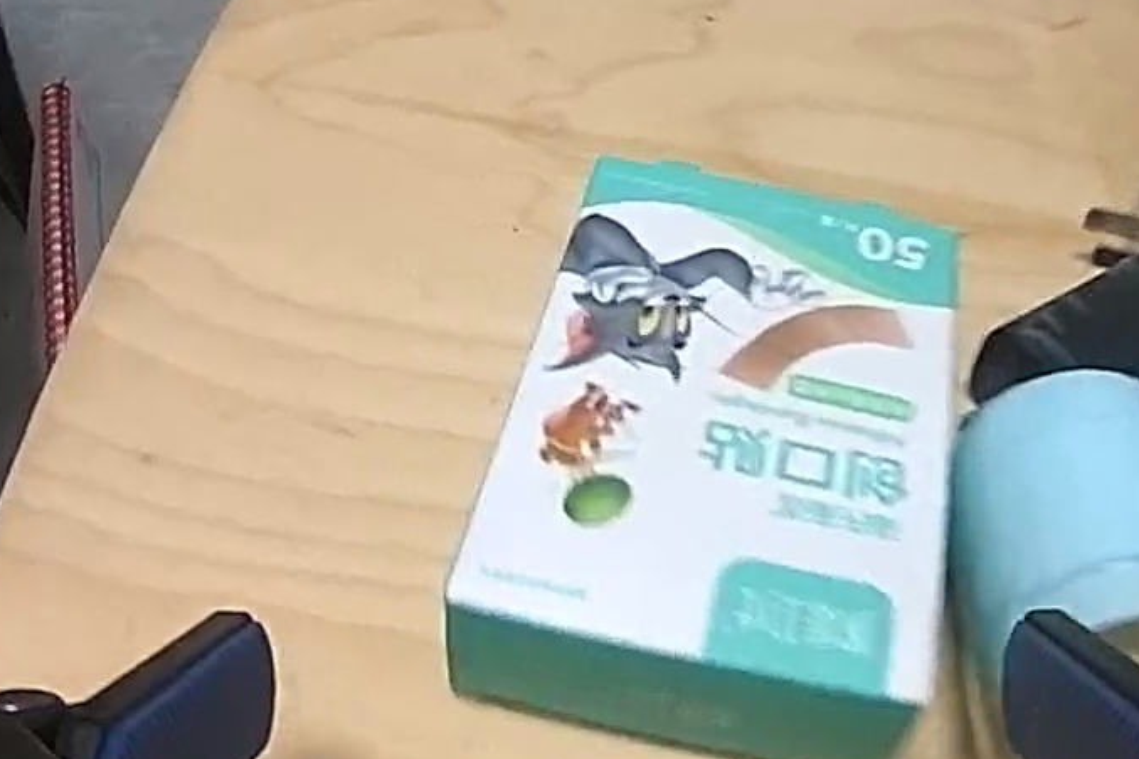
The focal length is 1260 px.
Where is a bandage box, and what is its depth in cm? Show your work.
Pixel: (709, 525)
Edge pixels: (506, 415), (943, 512)
Size in pixels = √((943 − 506)² + (512 − 415)²) = 448 px
Real size ≈ 6.7 cm
Depth = focal length × real size / size in pixels = 1260 × 6.7 / 448 = 18.8 cm
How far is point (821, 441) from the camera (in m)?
0.19
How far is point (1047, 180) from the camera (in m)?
0.29
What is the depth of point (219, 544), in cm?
20.0
